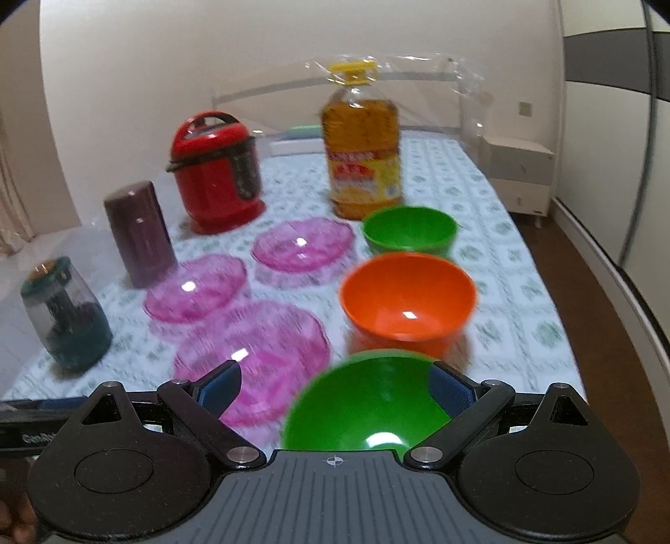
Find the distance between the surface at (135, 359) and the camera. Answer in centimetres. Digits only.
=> 37.9
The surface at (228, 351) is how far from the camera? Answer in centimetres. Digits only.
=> 37.7
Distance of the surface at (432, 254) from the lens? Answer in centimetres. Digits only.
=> 40.5
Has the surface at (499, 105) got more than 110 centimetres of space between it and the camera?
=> Yes
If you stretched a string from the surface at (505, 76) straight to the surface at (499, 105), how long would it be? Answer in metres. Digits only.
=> 0.202
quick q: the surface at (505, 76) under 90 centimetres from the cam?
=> No
